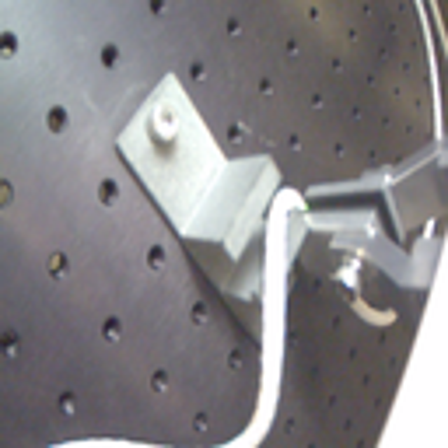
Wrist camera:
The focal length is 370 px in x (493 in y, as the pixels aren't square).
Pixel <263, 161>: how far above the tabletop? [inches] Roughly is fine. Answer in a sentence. Measured up from the tabletop, pixel <263, 161> is at 1 inch.
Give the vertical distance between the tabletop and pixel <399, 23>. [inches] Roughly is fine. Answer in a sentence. Measured up from the tabletop, pixel <399, 23> is at 0 inches.
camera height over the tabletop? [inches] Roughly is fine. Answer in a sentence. The lens's height over the tabletop is 5 inches.
